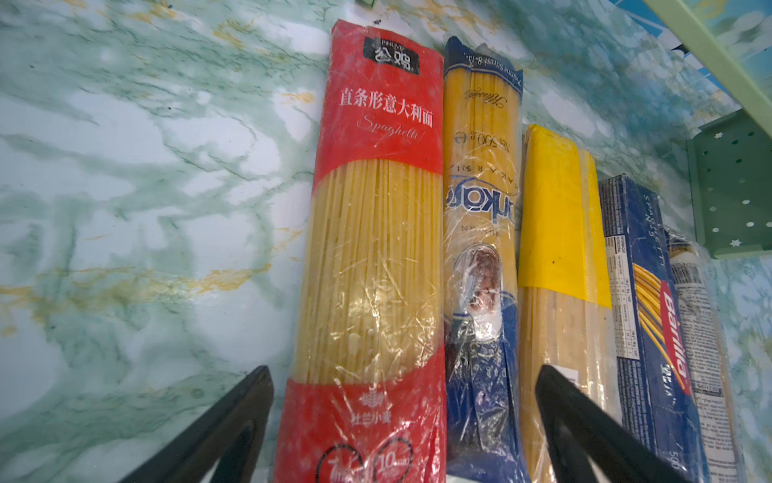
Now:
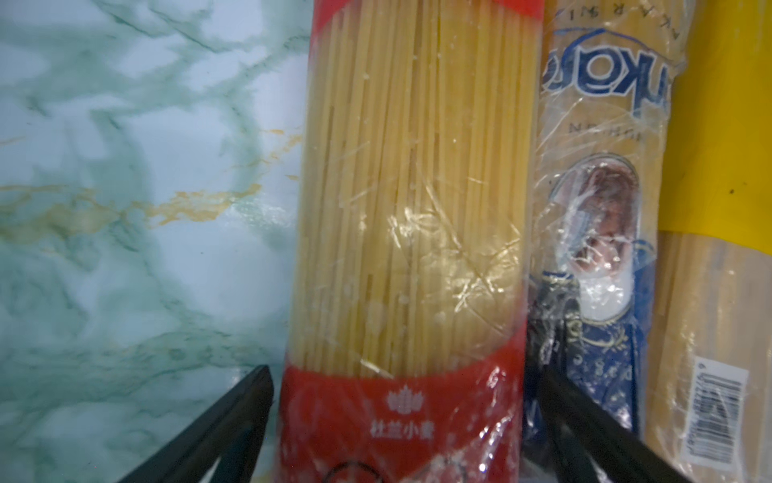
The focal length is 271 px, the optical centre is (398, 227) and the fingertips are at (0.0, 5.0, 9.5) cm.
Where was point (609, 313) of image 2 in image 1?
[491, 336]
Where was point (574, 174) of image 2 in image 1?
[466, 254]
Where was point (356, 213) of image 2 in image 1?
[343, 280]
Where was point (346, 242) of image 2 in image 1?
[337, 298]
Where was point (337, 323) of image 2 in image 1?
[331, 348]
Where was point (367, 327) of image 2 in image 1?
[349, 350]
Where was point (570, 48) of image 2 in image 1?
[459, 185]
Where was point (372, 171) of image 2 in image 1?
[353, 256]
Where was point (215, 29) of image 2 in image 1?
[249, 167]
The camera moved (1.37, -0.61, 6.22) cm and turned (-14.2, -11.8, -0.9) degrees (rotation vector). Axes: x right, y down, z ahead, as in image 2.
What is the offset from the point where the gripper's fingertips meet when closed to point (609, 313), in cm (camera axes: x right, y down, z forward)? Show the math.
Match in image 1: (491, 336)
Lens distortion: small
With the camera's turn undone = (491, 336) rotated by (14.2, 11.8, 0.9) degrees = (549, 272)
Parallax in x = 549 - 609 = -60 px
Pixels from centre = 549 - 398 = 151 px
Depth = (focal length * move right - pixels from centre * move ahead) / parallax = (271 * 1.37 - 151 * 6.22) / (-60) = (371.27 - 939.22) / (-60) = -567.95 / (-60) = 9.5 cm
Right of the camera = (x - centre x) * depth / focal length = (609 - 398) * 9.5 / 271 = 7.4 cm
Down from the camera = (y - centre y) * depth / focal length = (313 - 227) * 9.5 / 271 = 3.0 cm
From the fingertips = (right, down, depth) - fingertips = (7.4, 3.0, 9.5) - (0.0, 5.0, 9.5) = (7.4, -2.0, 0.0) cm
If I closed now, would that point be between the fingertips? no
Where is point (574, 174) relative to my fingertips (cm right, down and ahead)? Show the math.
Match in image 1: (466, 254)
Lens distortion: small
With the camera's turn undone = (466, 254) rotated by (14.2, 11.8, 0.9) degrees = (530, 187)
Parallax in x = 530 - 574 = -44 px
Pixels from centre = 530 - 398 = 132 px
Depth = (focal length * move right - pixels from centre * move ahead) / parallax = (271 * 1.37 - 132 * 6.22) / (-44) = (371.27 - 821.04) / (-44) = -449.77 / (-44) = 10.2 cm
Right of the camera ≈ 6.6 cm
Down from the camera ≈ -1.8 cm
From the fingertips = (right, down, depth) - fingertips = (6.6, -1.8, 10.2) - (0.0, 5.0, 9.5) = (6.6, -6.8, 0.7) cm
If I closed now, would that point be between the fingertips? no
